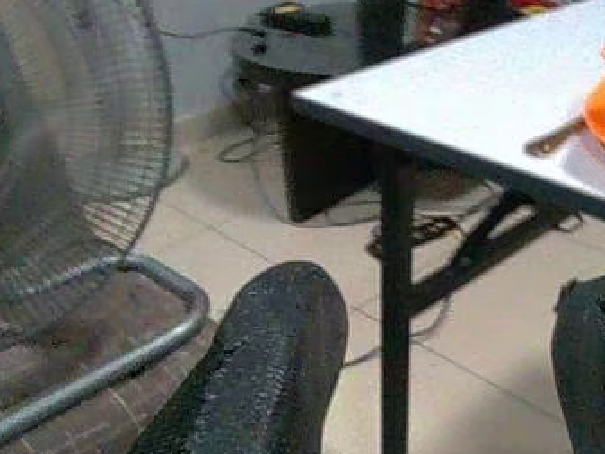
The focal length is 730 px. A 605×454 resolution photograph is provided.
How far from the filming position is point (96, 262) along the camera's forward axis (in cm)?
74.2

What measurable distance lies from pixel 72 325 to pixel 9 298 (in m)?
0.077

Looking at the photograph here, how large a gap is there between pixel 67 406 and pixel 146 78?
309mm

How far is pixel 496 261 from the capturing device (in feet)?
2.457

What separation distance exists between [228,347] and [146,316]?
754 mm

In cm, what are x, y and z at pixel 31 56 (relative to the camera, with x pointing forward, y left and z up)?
(61.8, 21.6, 13.7)

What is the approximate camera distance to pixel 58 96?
635mm

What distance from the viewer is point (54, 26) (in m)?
0.620

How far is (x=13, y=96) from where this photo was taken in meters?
0.617

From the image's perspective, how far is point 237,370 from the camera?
0.071 m

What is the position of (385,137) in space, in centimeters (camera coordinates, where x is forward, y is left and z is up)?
(54.4, -6.2, 6.7)

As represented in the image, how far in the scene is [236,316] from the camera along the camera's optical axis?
0.271 ft

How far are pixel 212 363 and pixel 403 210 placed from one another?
55.7 cm

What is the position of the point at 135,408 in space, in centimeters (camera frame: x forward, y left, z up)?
(72.0, 15.8, -17.4)

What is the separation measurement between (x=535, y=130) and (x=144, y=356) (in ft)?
1.460

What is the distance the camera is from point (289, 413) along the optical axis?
6.6cm

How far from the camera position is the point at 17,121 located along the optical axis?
620 mm
